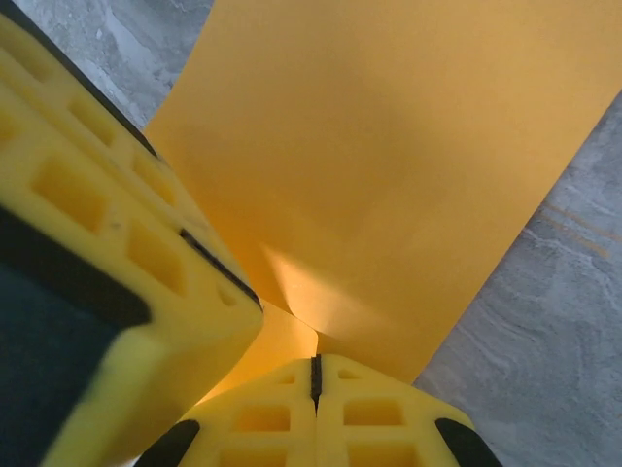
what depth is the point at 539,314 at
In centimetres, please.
~7.8 centimetres
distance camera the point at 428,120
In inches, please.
~3.3 inches
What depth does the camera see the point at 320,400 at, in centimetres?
~6.9 centimetres
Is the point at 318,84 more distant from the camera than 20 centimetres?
nope
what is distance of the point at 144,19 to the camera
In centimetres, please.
~11.1 centimetres
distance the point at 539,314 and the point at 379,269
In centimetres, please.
~3.4 centimetres
